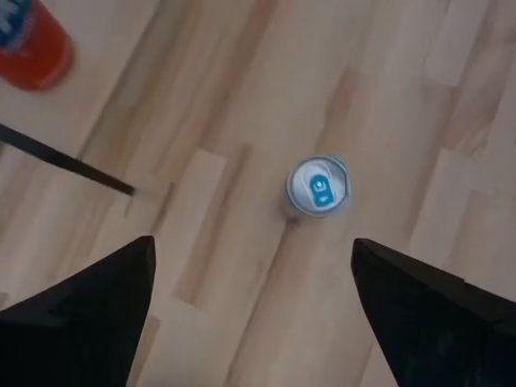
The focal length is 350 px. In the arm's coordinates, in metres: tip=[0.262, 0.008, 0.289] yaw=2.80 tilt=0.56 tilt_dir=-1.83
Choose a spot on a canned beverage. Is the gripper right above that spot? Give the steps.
Canned beverage: at (318, 183)
Spot straight below the gripper: (254, 267)
Offset right in the image: about 0.050 m
Offset up in the image: about 0.065 m
Image right, in the arm's axes = (cos(yaw), sin(yaw)) = (cos(2.80), sin(2.80)) = (-0.942, 0.335)
Image up, in the arm's axes = (-sin(yaw), cos(yaw)) = (-0.335, -0.942)
Move = offset right * image right + offset up * image up = 0.050 * (-0.942, 0.335) + 0.065 * (-0.335, -0.942) = (-0.069, -0.044) m
Target = tip + move = (0.262, 0.008) + (-0.069, -0.044) = (0.193, -0.036) m
Distance to move = sqrt((-0.069)^2 + (-0.044)^2) = 0.082 m
Lined up (within 0.02 m)? 0.082 >= 0.02, so no
